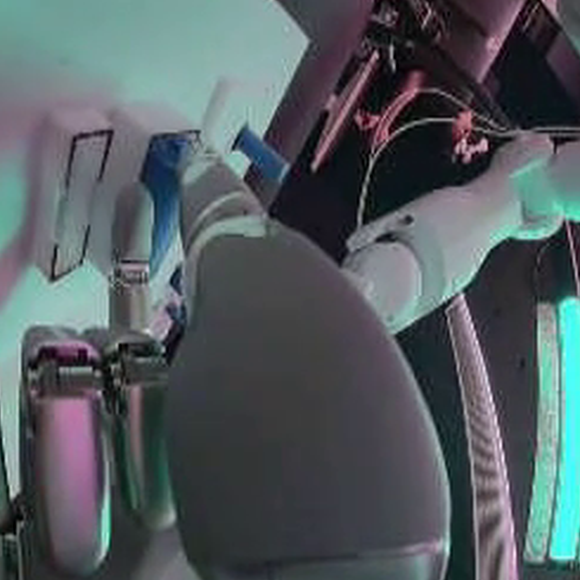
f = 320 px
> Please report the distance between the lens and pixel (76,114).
8.2 cm.
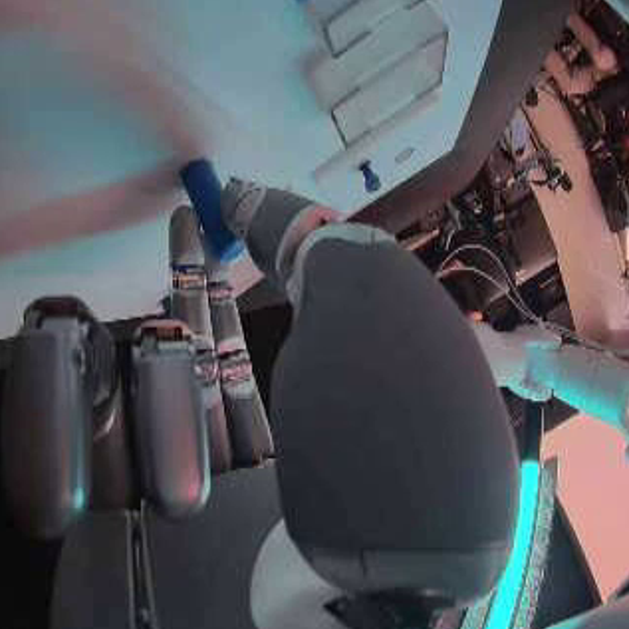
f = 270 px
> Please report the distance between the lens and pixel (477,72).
16.3 cm.
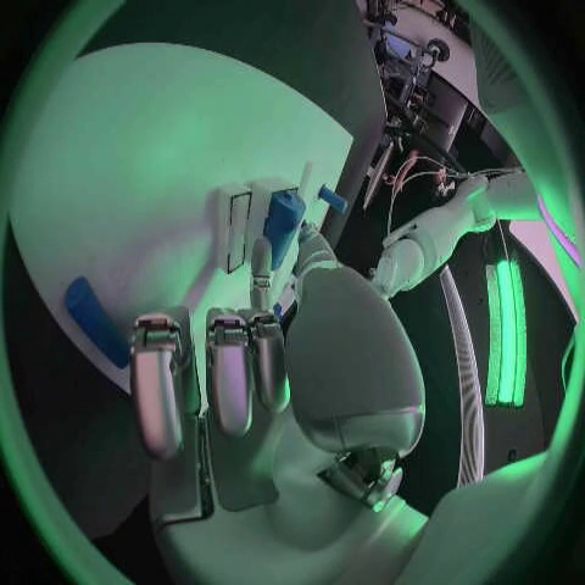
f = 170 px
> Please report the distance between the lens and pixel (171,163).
6.0 cm.
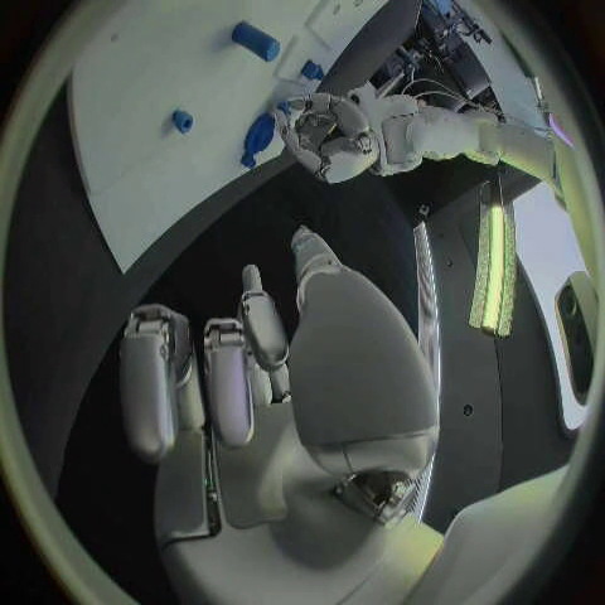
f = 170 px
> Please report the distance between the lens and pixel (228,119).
14.8 cm.
